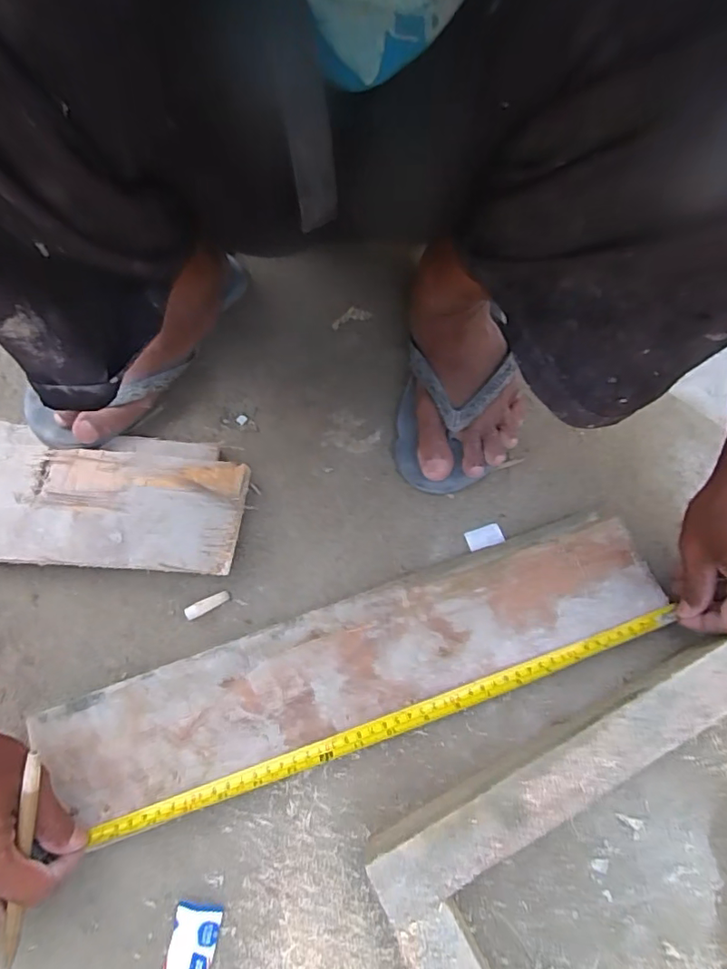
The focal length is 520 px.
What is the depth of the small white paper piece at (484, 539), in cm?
45.6
